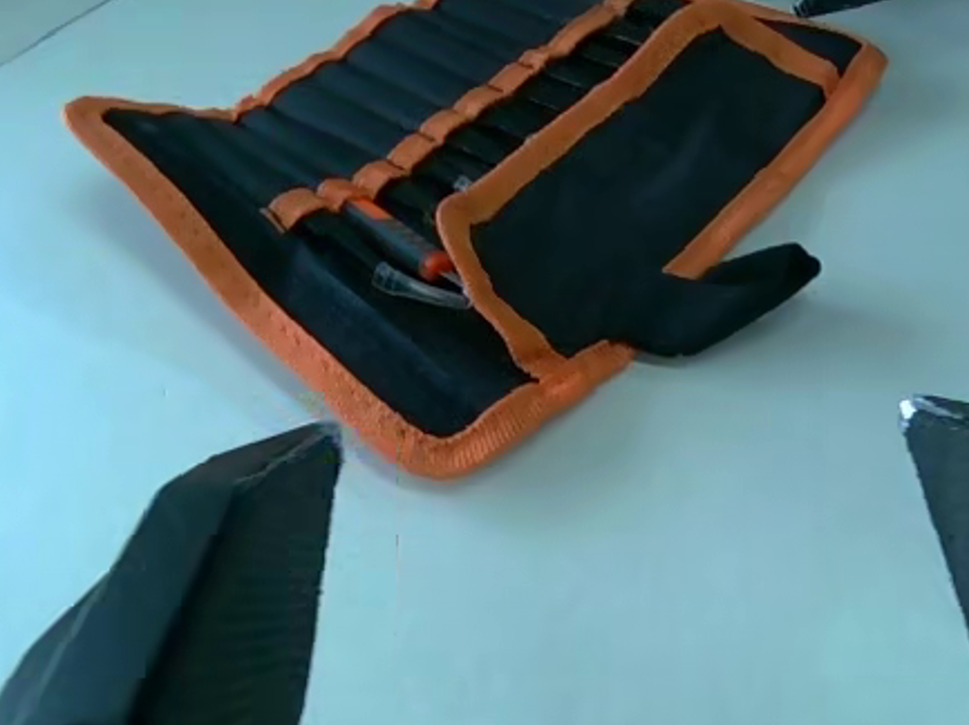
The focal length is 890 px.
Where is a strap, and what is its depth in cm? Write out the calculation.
Location: (676, 316)
Endpoints: (616, 326), (804, 285)
Size in pixels = sqrt((804 - 616)**2 + (326 - 285)**2) = 192 px
True size ~ 4.5 cm
Depth = focal length * true size / size in pixels = 890 * 4.5 / 192 = 20.9 cm
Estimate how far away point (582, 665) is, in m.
0.158
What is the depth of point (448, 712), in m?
0.151
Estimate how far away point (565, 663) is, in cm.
15.8
